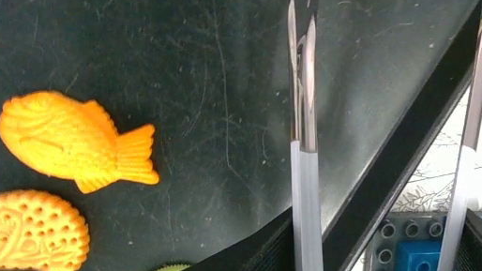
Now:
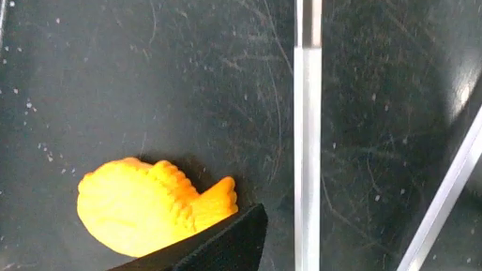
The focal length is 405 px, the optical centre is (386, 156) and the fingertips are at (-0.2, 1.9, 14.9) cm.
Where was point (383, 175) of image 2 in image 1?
[272, 147]
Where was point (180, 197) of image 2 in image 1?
[107, 133]
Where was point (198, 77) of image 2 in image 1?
[142, 44]
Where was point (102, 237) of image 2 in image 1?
[21, 153]
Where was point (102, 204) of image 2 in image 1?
[28, 125]
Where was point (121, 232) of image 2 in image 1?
[45, 151]
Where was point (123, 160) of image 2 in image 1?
[54, 92]
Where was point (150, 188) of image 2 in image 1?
[81, 121]
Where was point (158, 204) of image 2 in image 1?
[86, 135]
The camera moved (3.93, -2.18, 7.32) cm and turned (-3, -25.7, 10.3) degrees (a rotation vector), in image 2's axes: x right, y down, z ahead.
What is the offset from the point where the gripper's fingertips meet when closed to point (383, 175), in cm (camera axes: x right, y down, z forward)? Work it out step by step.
In image 1: (272, 147)
Lens distortion: small
With the camera's turn undone = (272, 147) rotated by (3, 25.7, -10.3) degrees = (455, 130)
Parallax in x = 455 - 383 = 72 px
Pixels from centre = 455 - 386 = 69 px
Depth = (focal length * move right - pixels from centre * move ahead) / parallax = (405 * 3.93 - 69 * 7.32) / 72 = (1591.65 - 505.08) / 72 = 1086.57 / 72 = 15.1 cm
Right of the camera = (x - centre x) * depth / focal length = (383 - 386) * 15.1 / 405 = -0.1 cm
Down from the camera = (y - centre y) * depth / focal length = (175 - 156) * 15.1 / 405 = 0.7 cm
Offset = (right, down, depth) - fingertips = (-0.1, 0.7, 15.1) - (-0.2, 1.9, 14.9) = (0.1, -1.2, 0.2) cm
Between the fingers? maybe
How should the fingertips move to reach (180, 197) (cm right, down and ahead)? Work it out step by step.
In image 1: (107, 133)
Lens distortion: small
With the camera's turn undone = (107, 133) rotated by (3, 25.7, -10.3) degrees = (320, 144)
Parallax in x = 320 - 180 = 140 px
Pixels from centre = 320 - 386 = -66 px
Depth = (focal length * move right - pixels from centre * move ahead) / parallax = (405 * 3.93 - (-66) * 7.32) / 140 = (1591.65 - (-483.12)) / 140 = 2074.77 / 140 = 14.8 cm
Right of the camera = (x - centre x) * depth / focal length = (180 - 386) * 14.8 / 405 = -7.5 cm
Down from the camera = (y - centre y) * depth / focal length = (197 - 156) * 14.8 / 405 = 1.5 cm
Offset = (right, down, depth) - fingertips = (-7.5, 1.5, 14.8) - (-0.2, 1.9, 14.9) = (-7.3, -0.4, -0.1) cm
Between the fingers? no
